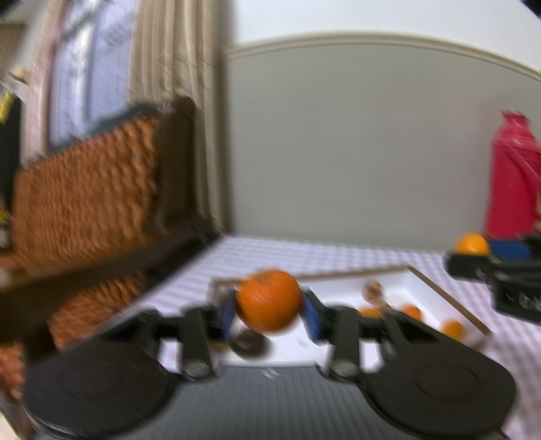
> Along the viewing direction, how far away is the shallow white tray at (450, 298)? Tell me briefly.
I'd say 28.6 centimeters.
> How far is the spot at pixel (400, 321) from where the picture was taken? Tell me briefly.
Depth: 8.5 centimeters.
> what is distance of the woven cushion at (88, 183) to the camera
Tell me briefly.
Maybe 64.5 centimeters.
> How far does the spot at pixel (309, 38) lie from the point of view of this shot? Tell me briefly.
Maybe 52.2 centimeters.
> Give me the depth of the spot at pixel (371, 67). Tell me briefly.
Its depth is about 50.0 centimeters.
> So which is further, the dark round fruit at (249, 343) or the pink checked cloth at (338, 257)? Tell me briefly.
The pink checked cloth is further away.
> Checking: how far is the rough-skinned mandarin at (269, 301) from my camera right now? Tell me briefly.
The camera is 13.1 centimeters from the rough-skinned mandarin at (269, 301).
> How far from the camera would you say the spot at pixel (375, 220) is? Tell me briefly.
About 61.1 centimeters.
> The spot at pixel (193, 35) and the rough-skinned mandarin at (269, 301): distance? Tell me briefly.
~77.9 centimeters
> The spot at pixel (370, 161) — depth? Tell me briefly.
57.4 centimeters or so.
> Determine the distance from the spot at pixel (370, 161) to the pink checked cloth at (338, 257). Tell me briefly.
About 25.2 centimeters, straight-line.
